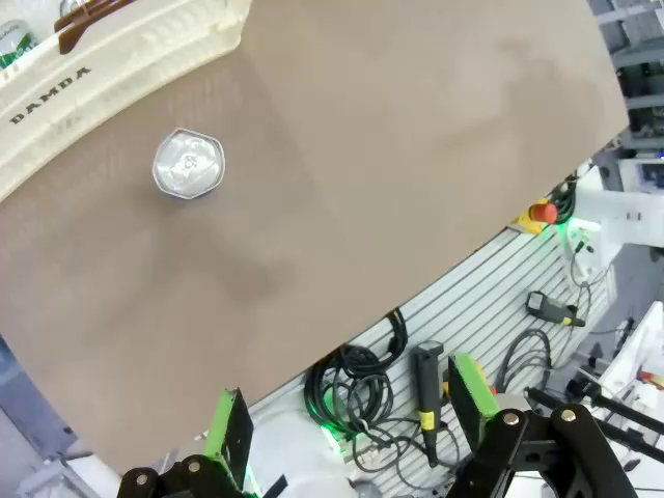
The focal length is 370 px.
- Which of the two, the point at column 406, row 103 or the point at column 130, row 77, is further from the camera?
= point at column 406, row 103
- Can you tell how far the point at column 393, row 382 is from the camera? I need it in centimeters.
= 67.6
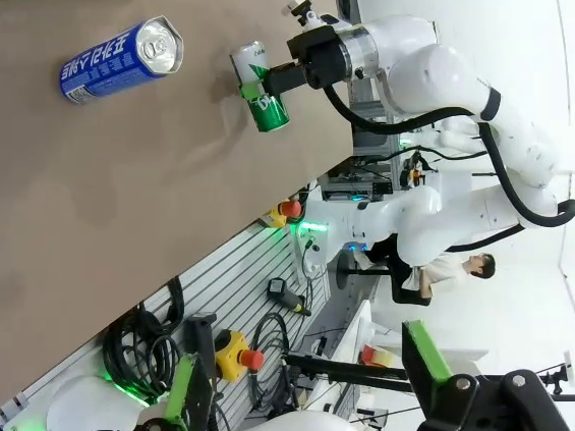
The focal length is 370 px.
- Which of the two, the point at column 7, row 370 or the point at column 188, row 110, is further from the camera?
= point at column 188, row 110
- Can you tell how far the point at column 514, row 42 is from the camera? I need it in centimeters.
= 326.2
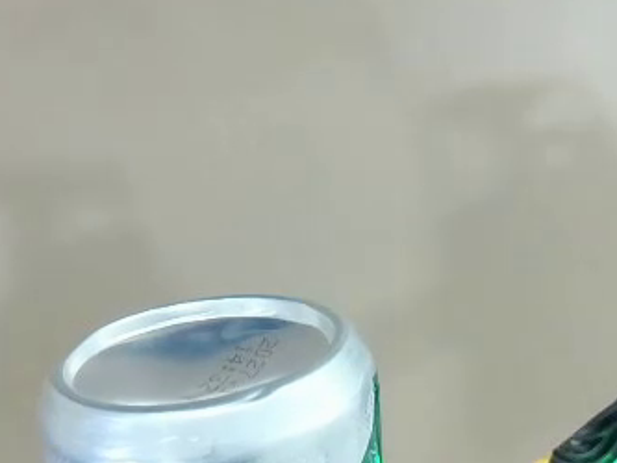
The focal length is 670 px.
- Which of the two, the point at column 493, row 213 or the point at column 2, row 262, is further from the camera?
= point at column 493, row 213
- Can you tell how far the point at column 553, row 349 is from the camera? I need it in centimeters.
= 44.0
